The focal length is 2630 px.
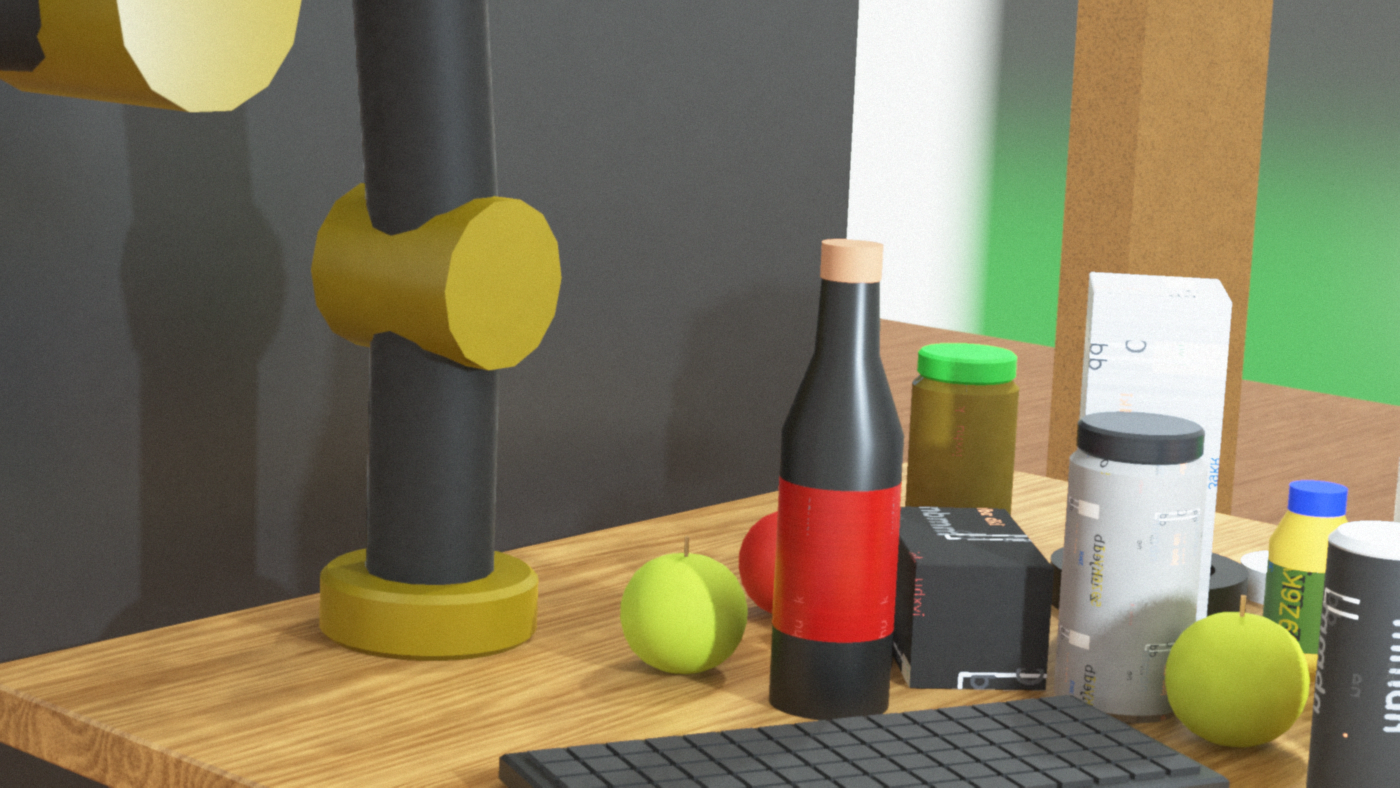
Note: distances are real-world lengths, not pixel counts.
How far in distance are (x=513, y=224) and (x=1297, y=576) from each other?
44.8 cm

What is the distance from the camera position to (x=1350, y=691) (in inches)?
44.46

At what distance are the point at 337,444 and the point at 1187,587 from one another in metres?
0.56

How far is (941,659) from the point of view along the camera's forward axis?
1.34m

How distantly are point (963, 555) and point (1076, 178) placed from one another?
3199 mm

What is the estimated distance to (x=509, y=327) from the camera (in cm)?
134.8

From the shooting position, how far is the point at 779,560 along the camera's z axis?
50.66 inches

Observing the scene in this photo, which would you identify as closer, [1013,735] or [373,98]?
[1013,735]

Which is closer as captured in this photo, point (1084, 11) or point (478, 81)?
point (478, 81)

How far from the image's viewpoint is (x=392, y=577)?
1.37 meters

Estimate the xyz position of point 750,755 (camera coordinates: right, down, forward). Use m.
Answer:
(0.023, 0.162, 1.177)

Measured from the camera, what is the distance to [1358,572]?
3.676ft

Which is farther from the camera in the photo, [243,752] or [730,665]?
[730,665]

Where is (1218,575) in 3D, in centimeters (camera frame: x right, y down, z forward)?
(29.6, 10.4, 149.9)

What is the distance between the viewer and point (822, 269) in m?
1.26

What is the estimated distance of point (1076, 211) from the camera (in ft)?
14.71

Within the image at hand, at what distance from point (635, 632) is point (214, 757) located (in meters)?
0.24
